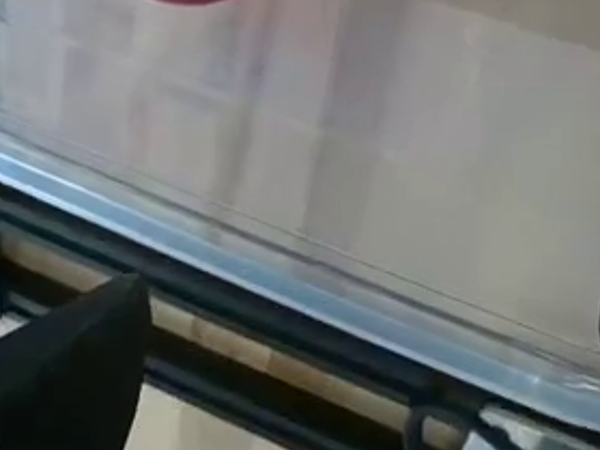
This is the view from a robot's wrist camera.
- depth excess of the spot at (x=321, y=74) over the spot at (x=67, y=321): 7.0 inches
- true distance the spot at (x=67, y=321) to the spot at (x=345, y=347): 8.6 inches
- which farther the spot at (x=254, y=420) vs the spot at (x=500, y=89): the spot at (x=254, y=420)
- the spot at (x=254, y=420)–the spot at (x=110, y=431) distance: 10.0 inches
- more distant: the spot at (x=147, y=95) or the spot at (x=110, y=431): the spot at (x=147, y=95)
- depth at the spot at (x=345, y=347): 11.7 inches
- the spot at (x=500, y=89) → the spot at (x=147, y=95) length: 5.9 inches
